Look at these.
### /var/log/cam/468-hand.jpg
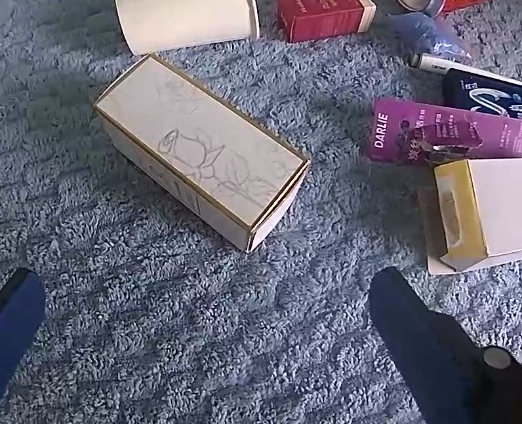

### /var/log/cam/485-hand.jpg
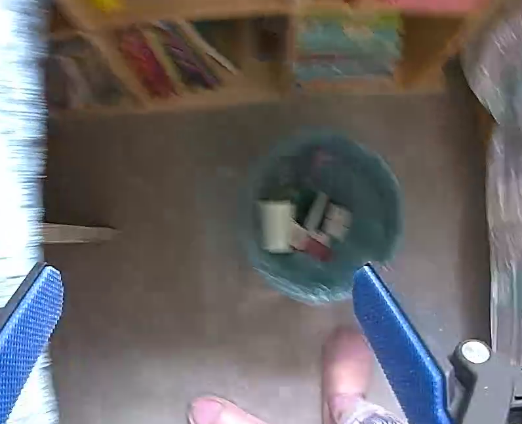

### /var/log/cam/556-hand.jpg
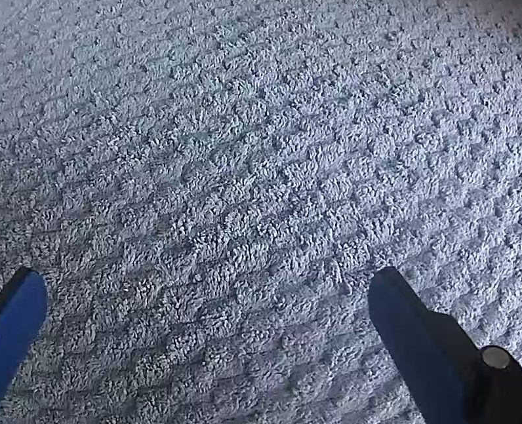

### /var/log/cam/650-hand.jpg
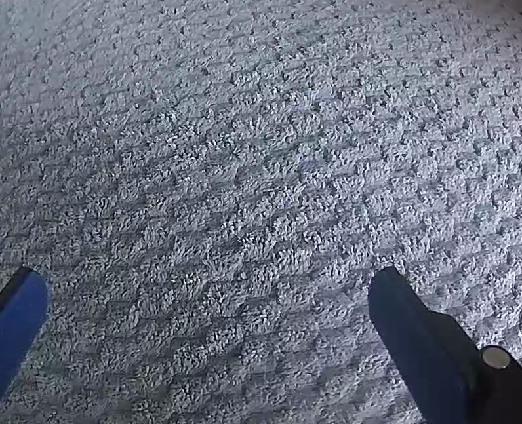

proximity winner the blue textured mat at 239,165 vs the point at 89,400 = The point at 89,400.
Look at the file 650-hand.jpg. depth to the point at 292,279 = 0.28m.
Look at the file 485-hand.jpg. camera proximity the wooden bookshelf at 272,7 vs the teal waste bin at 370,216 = The wooden bookshelf.
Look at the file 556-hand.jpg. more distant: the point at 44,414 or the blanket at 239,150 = The blanket at 239,150.
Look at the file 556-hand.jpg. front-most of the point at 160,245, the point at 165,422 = The point at 165,422.
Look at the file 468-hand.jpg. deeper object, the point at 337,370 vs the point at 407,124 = The point at 407,124.
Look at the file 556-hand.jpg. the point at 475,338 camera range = 0.25m.
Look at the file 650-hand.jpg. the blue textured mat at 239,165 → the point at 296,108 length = 0.08m.
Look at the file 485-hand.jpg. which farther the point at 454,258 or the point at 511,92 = The point at 454,258.
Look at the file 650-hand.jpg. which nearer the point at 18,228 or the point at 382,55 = The point at 18,228.
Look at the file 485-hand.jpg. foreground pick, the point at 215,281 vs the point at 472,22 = The point at 472,22.
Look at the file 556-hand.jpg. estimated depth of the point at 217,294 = 0.26m.
